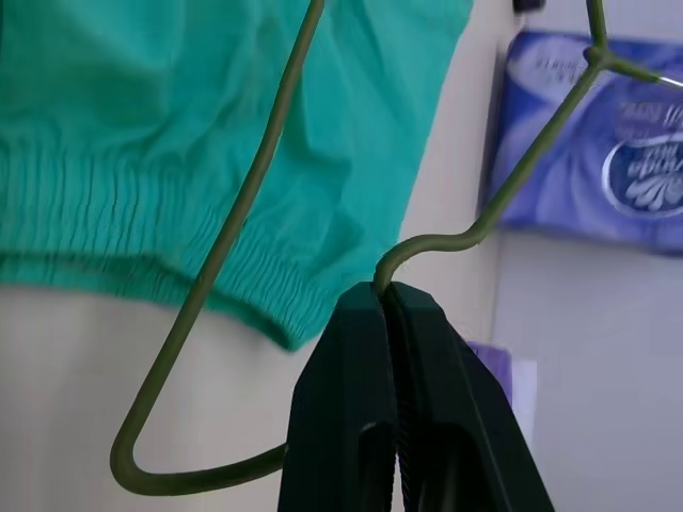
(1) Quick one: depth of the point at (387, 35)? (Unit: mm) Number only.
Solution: 239
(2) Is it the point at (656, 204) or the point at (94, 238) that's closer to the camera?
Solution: point at (94, 238)
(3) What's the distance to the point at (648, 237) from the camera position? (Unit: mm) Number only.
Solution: 478
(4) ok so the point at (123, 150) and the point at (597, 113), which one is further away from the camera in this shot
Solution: point at (597, 113)
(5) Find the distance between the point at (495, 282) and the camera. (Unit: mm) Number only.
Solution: 681
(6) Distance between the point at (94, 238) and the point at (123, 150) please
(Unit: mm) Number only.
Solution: 23
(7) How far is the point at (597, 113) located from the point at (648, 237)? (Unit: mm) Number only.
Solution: 154
